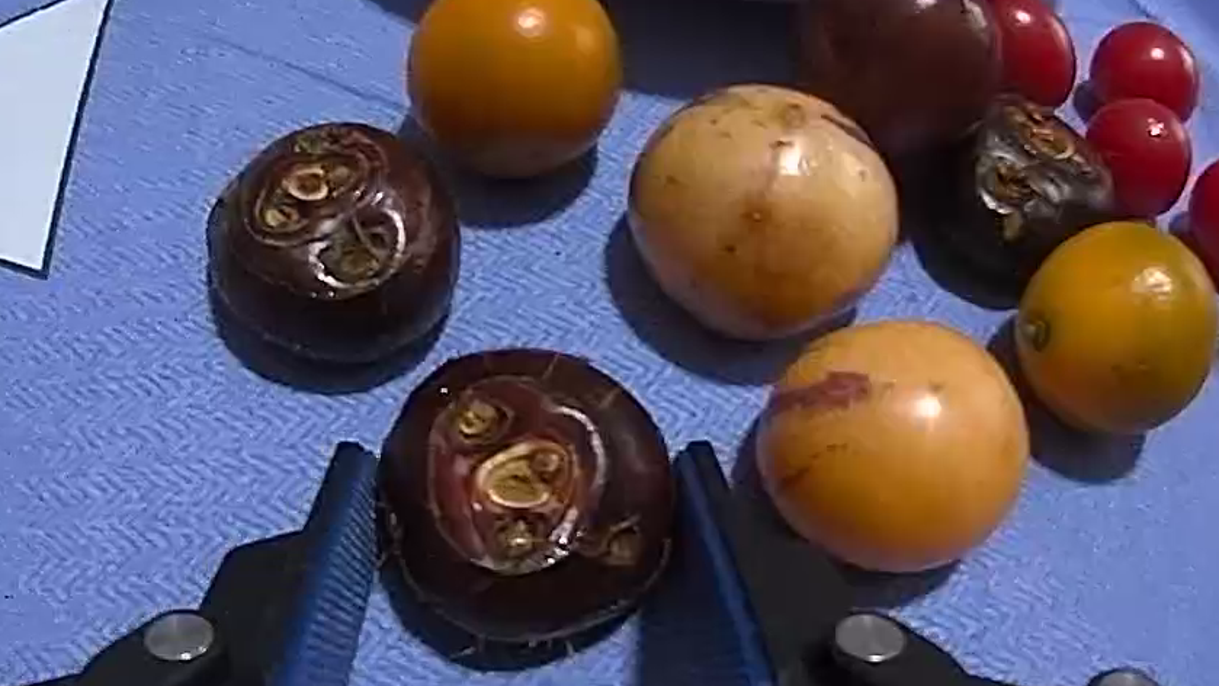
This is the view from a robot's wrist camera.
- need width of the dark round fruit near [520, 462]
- Roughly 1.5 inches.
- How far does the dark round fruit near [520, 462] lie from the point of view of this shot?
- Looks like 4.4 inches.
